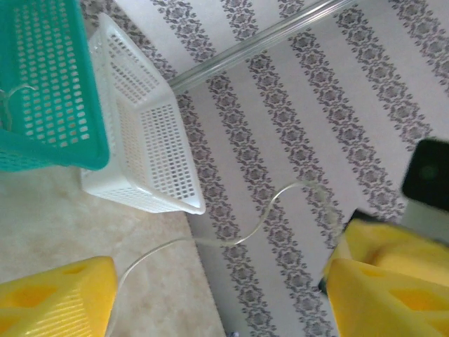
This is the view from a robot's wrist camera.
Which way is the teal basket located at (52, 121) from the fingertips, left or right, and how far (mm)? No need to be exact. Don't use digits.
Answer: Left two hundred eight millimetres
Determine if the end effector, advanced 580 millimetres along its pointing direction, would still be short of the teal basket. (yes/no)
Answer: No
